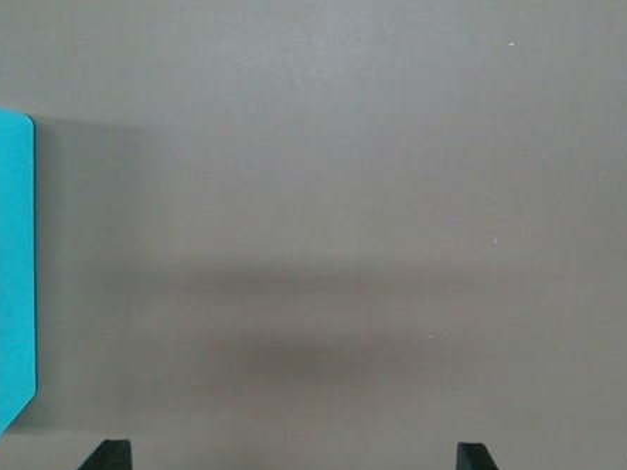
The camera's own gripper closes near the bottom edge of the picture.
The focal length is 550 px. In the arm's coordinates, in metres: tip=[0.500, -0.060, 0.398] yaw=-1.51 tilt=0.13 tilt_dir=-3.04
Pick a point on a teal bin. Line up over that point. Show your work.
Teal bin: pixel (10, 282)
Where the gripper would land: (318, 219)
Error right in the image: about -0.286 m
Error up in the image: about -0.043 m
Image right, in the arm's axes = (cos(yaw), sin(yaw)) = (cos(-1.51), sin(-1.51)) = (0.061, -0.998)
Image up, in the arm's axes = (-sin(yaw), cos(yaw)) = (0.998, 0.061)
Move = error right * image right + error up * image up = -0.286 * (0.061, -0.998) + (-0.043) * (0.998, 0.061) = (-0.060, 0.283) m
Goal = tip + move = (0.500, -0.060) + (-0.060, 0.283) = (0.440, 0.223) m
Distance to move = sqrt((-0.060)^2 + 0.283^2) = 0.289 m
Lined up before the move (within 0.02 m)? 0.289 >= 0.02, so no
